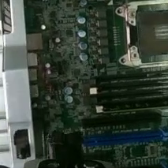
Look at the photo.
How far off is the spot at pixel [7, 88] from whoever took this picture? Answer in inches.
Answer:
I'd estimate 7.9 in.
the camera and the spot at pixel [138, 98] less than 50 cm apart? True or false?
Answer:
True.
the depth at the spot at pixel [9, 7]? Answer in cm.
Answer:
That's 21.1 cm.
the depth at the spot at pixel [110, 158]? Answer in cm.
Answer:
It's about 38.0 cm away.
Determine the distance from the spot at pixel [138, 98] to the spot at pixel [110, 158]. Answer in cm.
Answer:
Just about 7.8 cm.
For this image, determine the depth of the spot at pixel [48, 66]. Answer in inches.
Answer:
Roughly 13.5 in.
